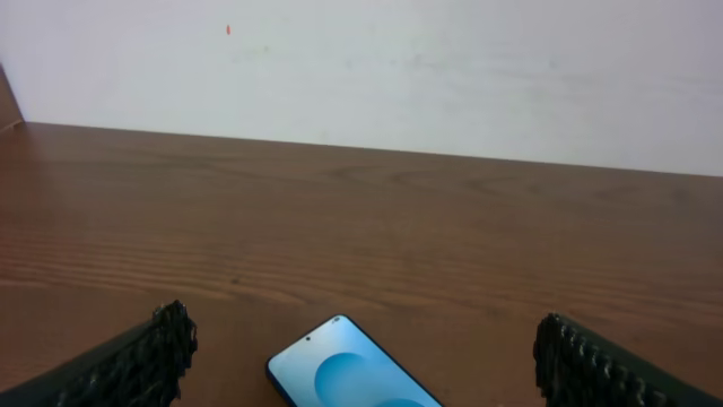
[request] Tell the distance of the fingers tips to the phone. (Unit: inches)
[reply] Approx. 7.2 inches.
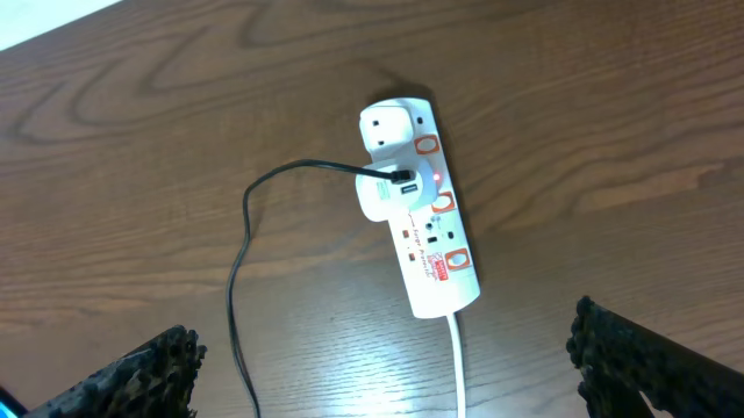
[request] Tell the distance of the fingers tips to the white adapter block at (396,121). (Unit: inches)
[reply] Approx. 10.9 inches.
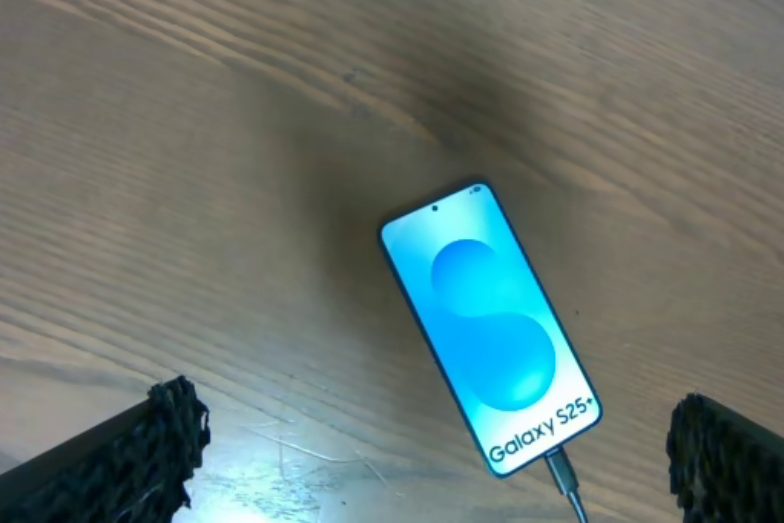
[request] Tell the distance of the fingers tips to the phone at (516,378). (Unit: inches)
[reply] Approx. 7.7 inches.
